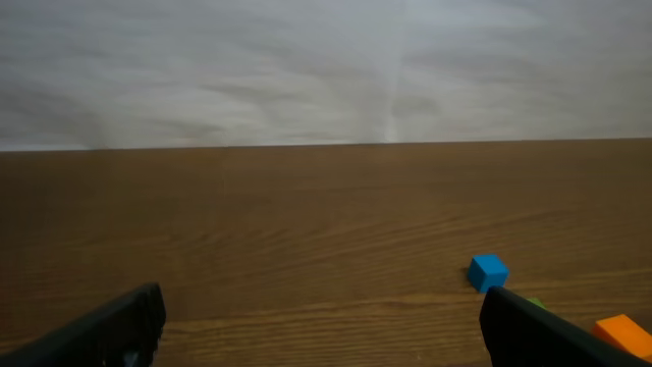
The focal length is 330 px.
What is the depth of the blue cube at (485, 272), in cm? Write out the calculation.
Real size ~ 3.7 cm
Opposite edges: (469, 278), (504, 265)
Apparent size = sqrt((504 - 469)**2 + (278 - 265)**2) = 37 px
Distance from the camera = focal length * real size / apparent size = 330 * 3.7 / 37 = 33.0 cm
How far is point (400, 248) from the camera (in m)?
0.394
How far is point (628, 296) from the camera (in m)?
0.343
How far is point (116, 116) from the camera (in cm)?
56.7
